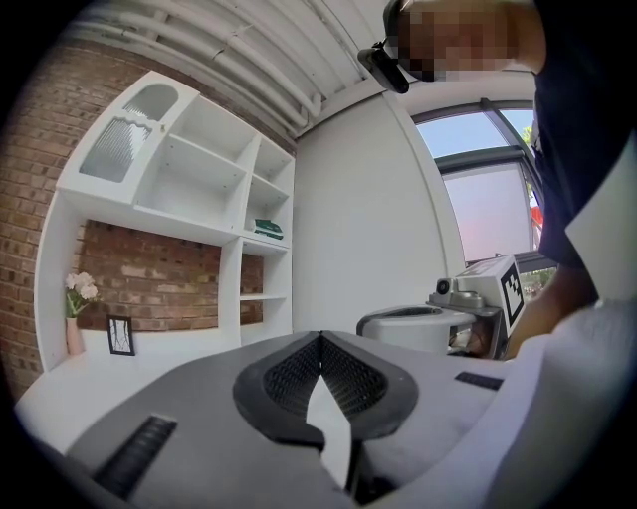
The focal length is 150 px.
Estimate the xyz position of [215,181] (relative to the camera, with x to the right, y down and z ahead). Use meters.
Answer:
(-0.571, -0.396, 0.678)

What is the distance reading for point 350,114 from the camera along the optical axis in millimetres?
1203

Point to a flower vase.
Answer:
(79, 298)

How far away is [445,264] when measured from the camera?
0.644 meters

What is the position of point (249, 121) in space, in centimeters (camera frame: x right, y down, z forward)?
(-66.8, -125.0, 106.9)

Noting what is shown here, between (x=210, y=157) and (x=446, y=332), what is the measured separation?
0.891m

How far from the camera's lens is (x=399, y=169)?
863mm

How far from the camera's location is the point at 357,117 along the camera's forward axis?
1.143 metres

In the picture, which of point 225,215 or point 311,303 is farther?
point 311,303

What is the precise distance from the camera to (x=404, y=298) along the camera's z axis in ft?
2.410

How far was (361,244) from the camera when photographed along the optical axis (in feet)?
3.061

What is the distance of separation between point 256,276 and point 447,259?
1146mm

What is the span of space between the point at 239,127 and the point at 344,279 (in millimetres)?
1148

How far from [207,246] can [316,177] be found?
1.035 m

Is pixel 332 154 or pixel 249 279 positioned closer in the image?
pixel 249 279

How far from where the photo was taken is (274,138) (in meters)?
1.324

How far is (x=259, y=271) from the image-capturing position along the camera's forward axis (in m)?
1.001

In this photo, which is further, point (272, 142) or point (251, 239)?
point (272, 142)
